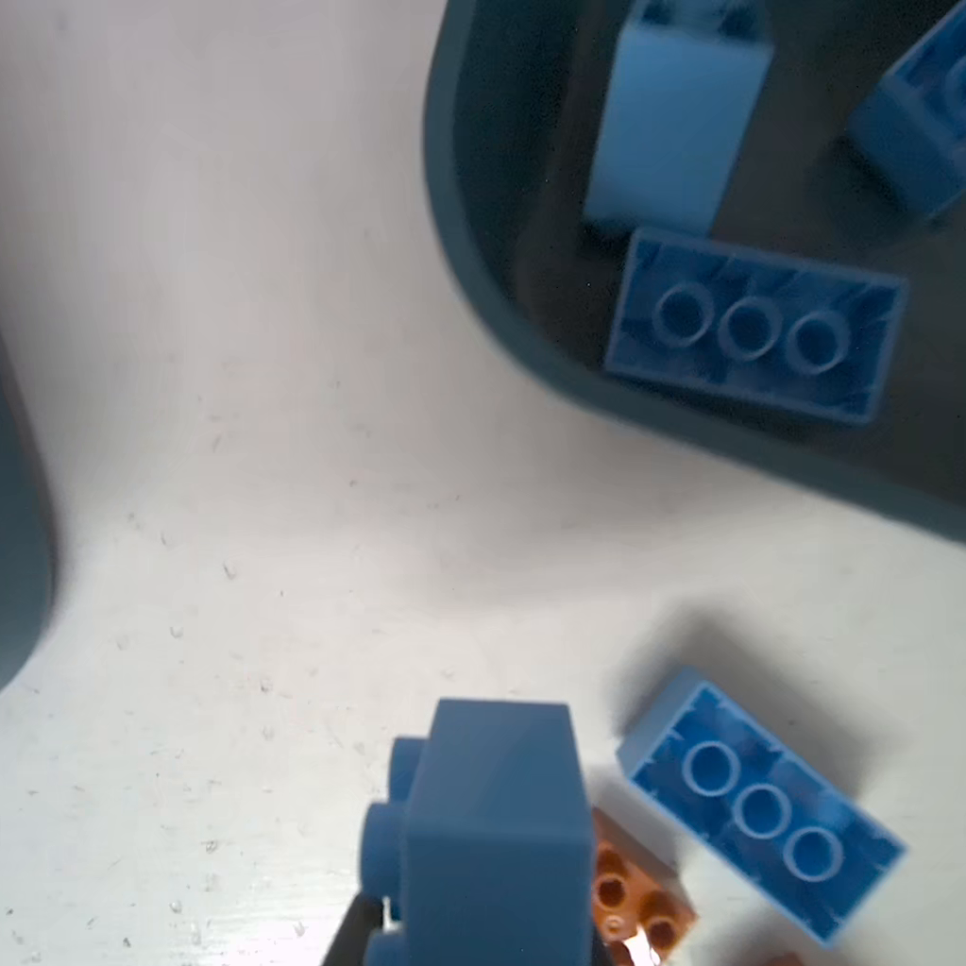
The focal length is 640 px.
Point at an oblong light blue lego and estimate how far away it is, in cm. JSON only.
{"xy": [693, 49], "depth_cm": 13.5}
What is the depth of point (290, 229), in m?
0.186
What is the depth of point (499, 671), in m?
0.186
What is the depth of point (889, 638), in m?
0.177
